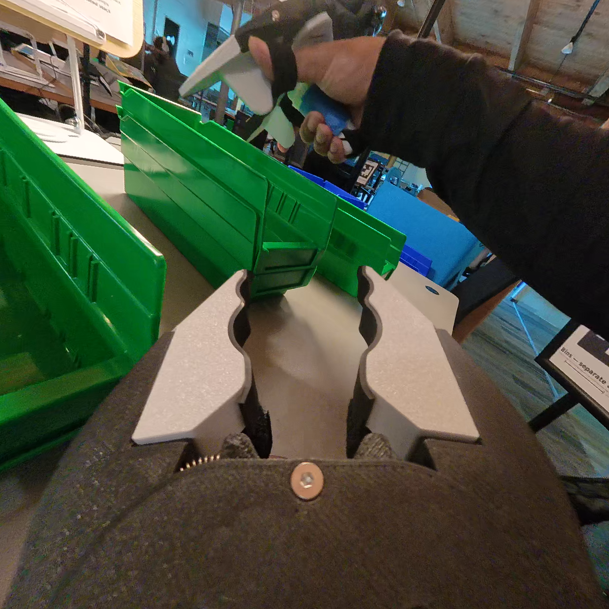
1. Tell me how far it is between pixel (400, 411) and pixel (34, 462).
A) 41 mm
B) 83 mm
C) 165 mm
C
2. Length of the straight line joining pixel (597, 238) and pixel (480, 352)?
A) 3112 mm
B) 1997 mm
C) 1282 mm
A
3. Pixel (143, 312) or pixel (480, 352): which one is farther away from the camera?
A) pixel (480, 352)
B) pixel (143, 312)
A
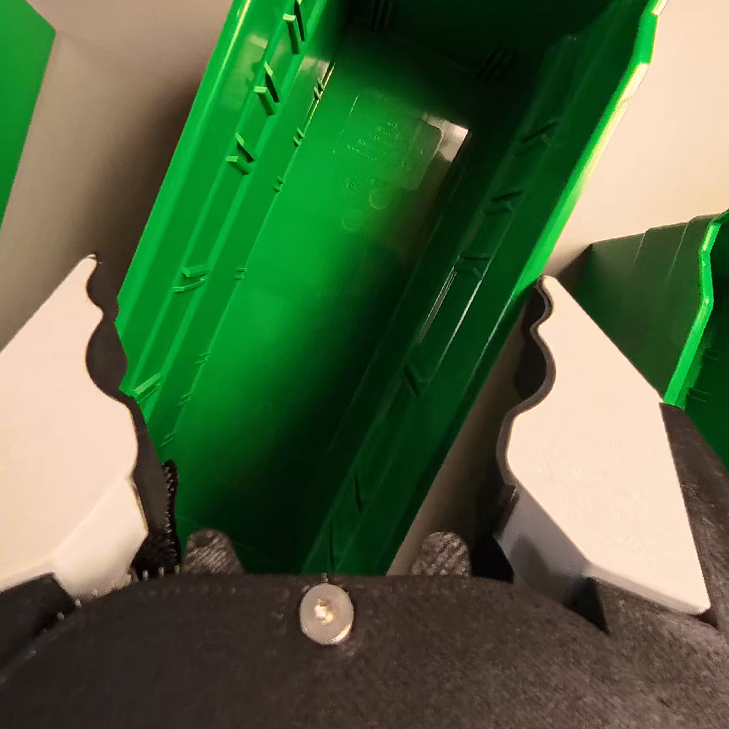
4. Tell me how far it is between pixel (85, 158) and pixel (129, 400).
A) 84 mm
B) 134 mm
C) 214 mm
C
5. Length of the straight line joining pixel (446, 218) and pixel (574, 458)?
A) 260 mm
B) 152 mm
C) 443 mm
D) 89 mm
B
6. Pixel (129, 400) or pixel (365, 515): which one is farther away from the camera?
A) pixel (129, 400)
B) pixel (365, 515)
B
